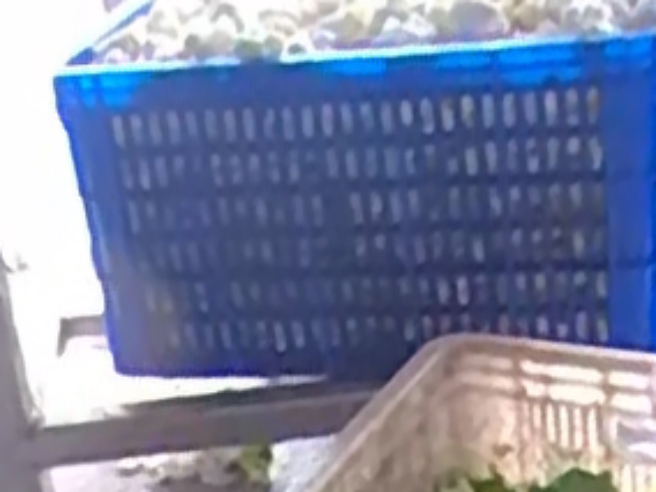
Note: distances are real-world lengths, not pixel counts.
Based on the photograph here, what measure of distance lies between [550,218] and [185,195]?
0.30m

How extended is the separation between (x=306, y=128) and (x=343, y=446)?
14.71 inches

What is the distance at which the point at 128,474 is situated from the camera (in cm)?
141.2

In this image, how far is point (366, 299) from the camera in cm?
123.9

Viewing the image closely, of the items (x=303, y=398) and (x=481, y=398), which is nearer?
(x=481, y=398)

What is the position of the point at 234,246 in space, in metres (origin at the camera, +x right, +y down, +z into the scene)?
(-0.079, 0.000, 1.243)

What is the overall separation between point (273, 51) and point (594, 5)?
0.877 feet

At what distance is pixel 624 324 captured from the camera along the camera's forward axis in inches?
47.24

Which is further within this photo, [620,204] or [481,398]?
[620,204]

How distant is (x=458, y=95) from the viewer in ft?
3.80

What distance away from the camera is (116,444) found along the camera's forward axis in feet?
4.21

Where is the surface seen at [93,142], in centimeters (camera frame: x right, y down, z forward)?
(-19.4, -8.6, 123.2)

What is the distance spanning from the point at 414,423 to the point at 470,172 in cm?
28.0

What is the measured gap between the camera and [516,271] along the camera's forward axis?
3.952ft

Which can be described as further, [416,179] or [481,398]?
[416,179]

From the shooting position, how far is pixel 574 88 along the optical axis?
45.73 inches

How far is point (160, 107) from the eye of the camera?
1.20 m

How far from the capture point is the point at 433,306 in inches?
48.37

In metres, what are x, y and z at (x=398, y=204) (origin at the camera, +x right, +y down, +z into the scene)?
(0.058, -0.034, 1.212)

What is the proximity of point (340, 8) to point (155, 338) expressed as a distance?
1.063 ft

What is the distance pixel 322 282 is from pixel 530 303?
175mm
